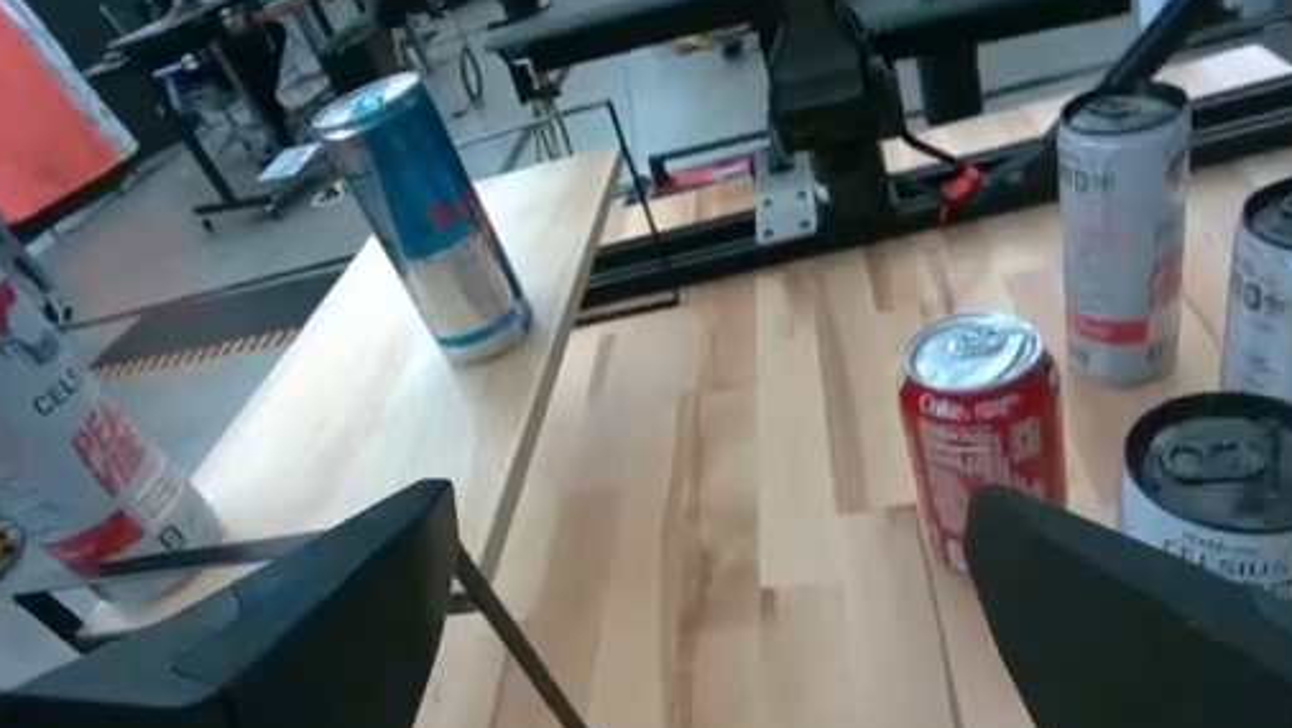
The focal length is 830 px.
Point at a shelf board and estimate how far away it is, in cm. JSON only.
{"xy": [389, 404], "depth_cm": 42.4}
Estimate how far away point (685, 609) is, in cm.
44.6
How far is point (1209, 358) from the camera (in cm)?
46.2
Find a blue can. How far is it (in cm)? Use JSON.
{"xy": [427, 210], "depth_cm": 38.7}
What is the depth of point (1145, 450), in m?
0.244
